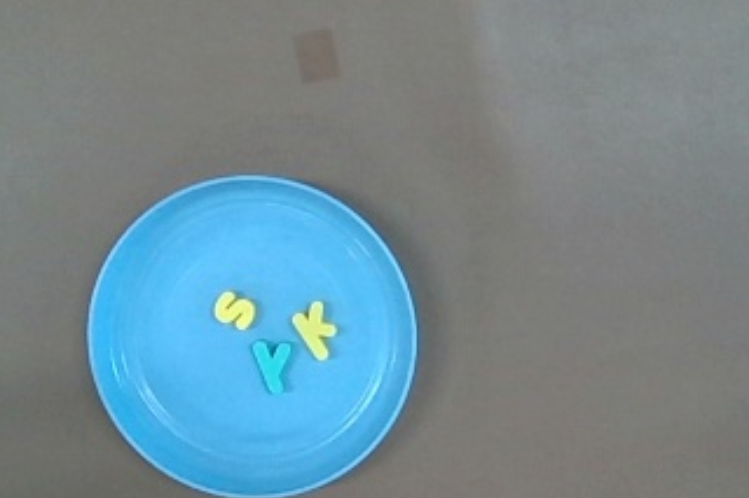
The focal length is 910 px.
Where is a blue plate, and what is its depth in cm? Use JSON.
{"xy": [216, 384], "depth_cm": 56.6}
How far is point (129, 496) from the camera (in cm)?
58.2
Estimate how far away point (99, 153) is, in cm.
55.4
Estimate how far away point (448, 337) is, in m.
0.572
